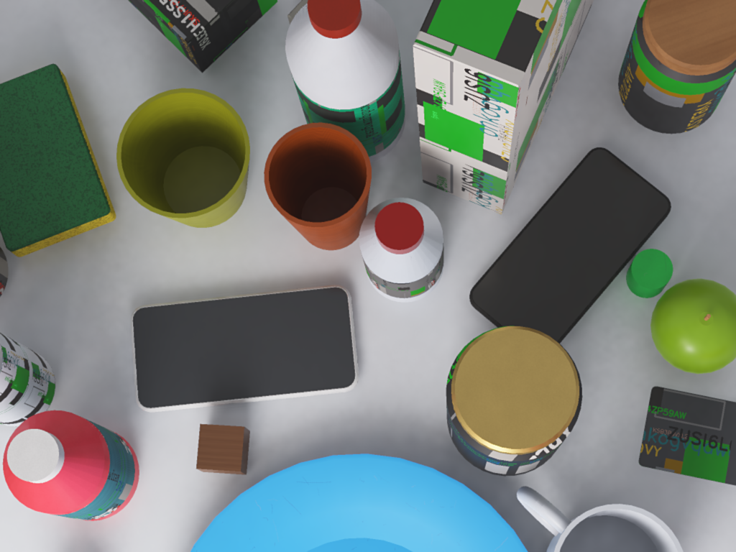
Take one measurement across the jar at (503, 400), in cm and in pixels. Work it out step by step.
Real size ~ 7.9 cm
Endpoints: (446, 402), (582, 398)
Size in the image = sqrt((582 - 446)**2 + (402 - 398)**2) = 136 px
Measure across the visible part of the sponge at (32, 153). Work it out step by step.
Real size ~ 11.8 cm
Endpoints: (6, 81), (64, 239)
Size in the image = sqrt((64 - 6)**2 + (239 - 81)**2) = 168 px
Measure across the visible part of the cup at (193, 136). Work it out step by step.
Real size ~ 8.7 cm
Endpoints: (163, 215), (210, 93)
Size in the image = sqrt((210 - 163)**2 + (215 - 93)**2) = 131 px
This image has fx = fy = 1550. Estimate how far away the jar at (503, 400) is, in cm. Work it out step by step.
Depth = focal length * real size / size in the image = 1550 * 7.9 / 136 = 90.0 cm
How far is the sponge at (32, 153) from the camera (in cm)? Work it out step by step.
Depth = focal length * real size / size in the image = 1550 * 11.8 / 168 = 108.9 cm
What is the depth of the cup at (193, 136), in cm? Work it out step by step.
Depth = focal length * real size / size in the image = 1550 * 8.7 / 131 = 102.9 cm
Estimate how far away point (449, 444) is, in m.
1.028
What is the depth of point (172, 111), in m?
1.020
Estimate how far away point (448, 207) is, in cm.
106.0
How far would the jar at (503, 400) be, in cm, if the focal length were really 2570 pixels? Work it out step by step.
Depth = focal length * real size / size in the image = 2570 * 7.9 / 136 = 149.3 cm
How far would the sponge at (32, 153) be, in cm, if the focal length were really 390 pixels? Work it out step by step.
Depth = focal length * real size / size in the image = 390 * 11.8 / 168 = 27.4 cm
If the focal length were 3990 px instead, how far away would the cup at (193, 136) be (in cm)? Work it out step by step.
Depth = focal length * real size / size in the image = 3990 * 8.7 / 131 = 265.0 cm
